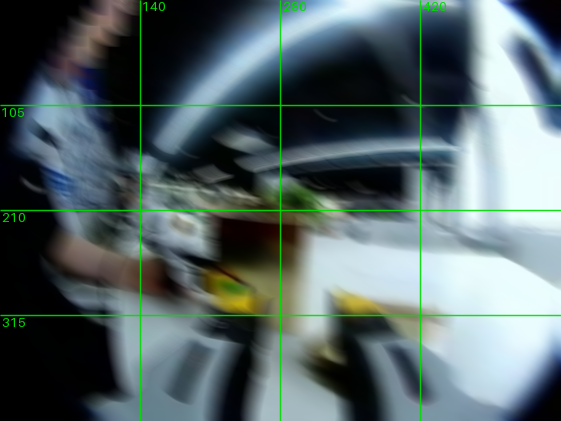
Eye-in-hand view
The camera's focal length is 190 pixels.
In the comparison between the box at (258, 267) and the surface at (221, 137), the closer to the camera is the box at (258, 267).
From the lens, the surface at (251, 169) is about 5.21 metres away.
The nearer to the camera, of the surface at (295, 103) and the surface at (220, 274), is the surface at (220, 274).
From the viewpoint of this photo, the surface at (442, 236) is 2.13 metres away.
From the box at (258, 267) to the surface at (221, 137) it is 4.50 metres.
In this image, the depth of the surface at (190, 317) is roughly 0.21 metres.
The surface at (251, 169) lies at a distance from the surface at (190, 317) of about 5.29 metres.
